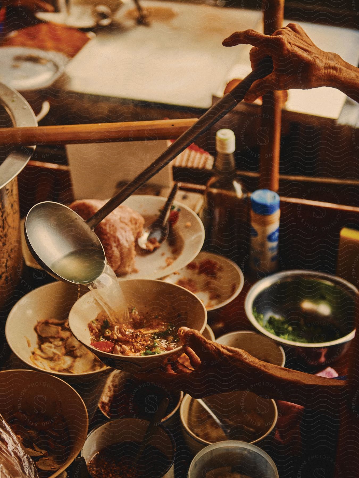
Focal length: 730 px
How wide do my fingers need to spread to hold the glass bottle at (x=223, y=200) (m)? 0.059
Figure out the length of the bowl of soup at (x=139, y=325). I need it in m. 0.172
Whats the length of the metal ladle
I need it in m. 0.384
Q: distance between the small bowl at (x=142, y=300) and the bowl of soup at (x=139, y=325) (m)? 0.036
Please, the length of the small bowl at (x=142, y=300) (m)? 0.174
